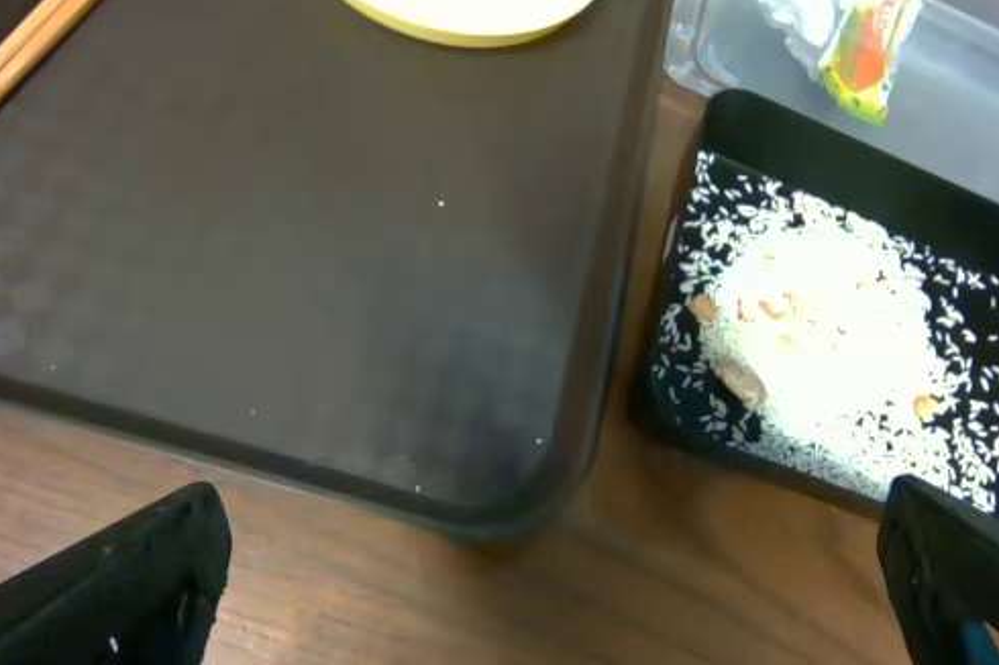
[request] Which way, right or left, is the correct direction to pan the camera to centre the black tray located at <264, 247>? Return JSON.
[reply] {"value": "left"}
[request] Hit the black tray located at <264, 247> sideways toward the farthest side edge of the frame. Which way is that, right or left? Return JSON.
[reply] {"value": "right"}
